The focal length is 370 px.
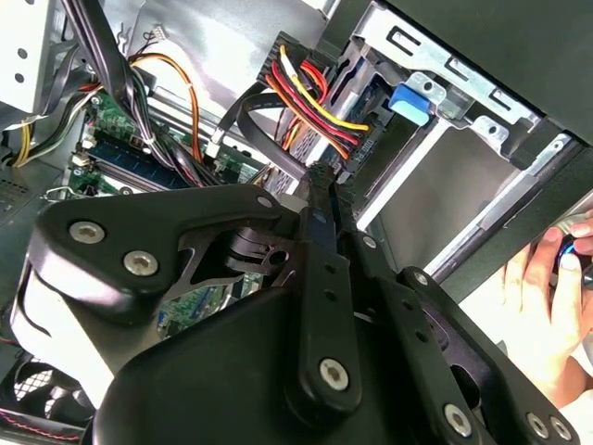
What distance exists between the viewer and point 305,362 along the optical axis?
0.064 metres

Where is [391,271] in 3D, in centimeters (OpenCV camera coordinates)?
(3.0, 1.6, 11.5)

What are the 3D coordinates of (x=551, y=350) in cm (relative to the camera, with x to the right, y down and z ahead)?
(28.2, 14.3, 39.9)

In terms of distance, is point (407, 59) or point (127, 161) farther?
point (127, 161)

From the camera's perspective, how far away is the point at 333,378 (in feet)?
0.209

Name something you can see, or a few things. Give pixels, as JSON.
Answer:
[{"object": "flat black disk wire", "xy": [260, 137]}]

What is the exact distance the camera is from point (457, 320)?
103 mm

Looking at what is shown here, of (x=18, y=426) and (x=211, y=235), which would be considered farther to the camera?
(x=18, y=426)

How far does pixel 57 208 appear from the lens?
7.2cm

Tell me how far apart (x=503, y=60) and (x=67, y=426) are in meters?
0.392

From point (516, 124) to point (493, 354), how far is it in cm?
10.2

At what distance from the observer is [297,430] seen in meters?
0.060

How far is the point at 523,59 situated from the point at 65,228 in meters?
0.147

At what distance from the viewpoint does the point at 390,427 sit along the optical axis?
67 mm

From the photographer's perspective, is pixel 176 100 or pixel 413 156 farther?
pixel 176 100

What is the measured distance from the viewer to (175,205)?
0.297ft

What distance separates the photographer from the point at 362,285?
105mm

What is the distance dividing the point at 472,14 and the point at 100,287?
0.134 m
